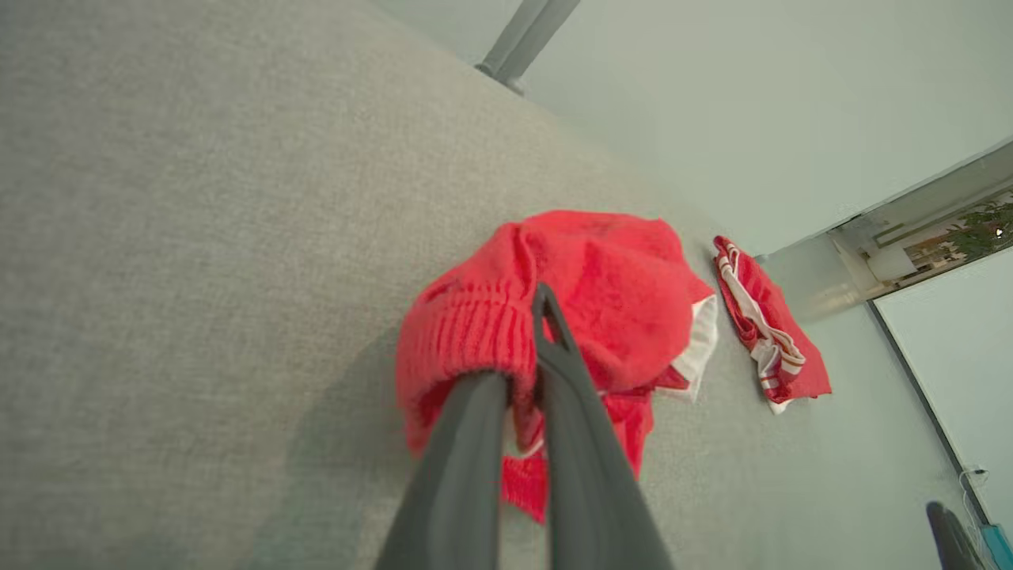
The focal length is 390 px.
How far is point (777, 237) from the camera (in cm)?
111.5
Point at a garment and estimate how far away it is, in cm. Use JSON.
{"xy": [782, 351], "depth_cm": 39.3}
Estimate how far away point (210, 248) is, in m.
0.151
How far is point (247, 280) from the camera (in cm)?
15.4
